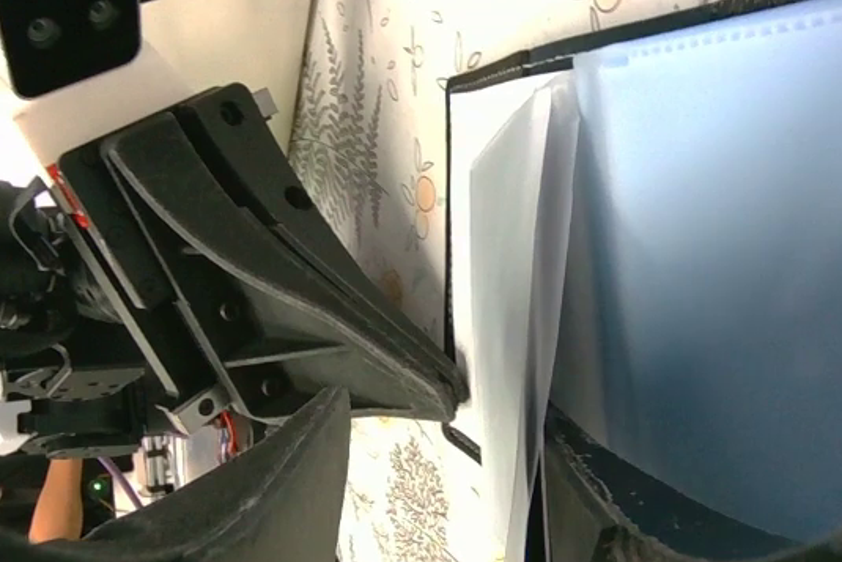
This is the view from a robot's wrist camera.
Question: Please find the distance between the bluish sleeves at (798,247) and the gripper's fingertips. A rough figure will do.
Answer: 8 cm

